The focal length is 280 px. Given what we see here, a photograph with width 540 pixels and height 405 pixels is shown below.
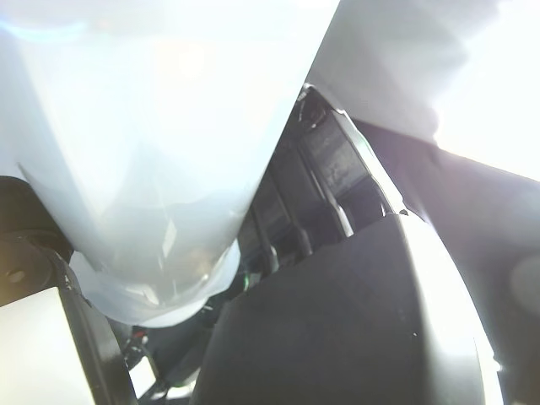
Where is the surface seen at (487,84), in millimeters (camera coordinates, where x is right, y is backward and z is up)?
(238, -329, 157)

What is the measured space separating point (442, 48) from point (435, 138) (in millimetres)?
122

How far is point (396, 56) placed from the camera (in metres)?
0.362

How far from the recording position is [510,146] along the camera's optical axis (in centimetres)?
35.8

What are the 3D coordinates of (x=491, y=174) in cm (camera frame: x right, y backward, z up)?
(28.8, -39.3, 5.9)

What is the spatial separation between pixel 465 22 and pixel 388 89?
0.379ft

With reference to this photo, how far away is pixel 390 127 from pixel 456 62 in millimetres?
125

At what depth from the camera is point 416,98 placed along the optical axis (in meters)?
0.386

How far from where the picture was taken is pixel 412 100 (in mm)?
391

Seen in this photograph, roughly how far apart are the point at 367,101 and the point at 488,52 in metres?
0.163

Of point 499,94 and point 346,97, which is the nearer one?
point 499,94

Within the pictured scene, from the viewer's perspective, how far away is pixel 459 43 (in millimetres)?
316

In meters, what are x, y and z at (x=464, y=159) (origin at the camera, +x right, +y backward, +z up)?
(0.255, -0.403, 0.082)

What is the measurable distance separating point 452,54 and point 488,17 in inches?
1.84

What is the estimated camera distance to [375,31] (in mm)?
355

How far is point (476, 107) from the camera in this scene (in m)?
0.352

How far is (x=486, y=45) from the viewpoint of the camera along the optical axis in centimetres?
30.5

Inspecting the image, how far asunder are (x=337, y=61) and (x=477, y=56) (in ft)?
0.598

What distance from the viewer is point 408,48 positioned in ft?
1.143
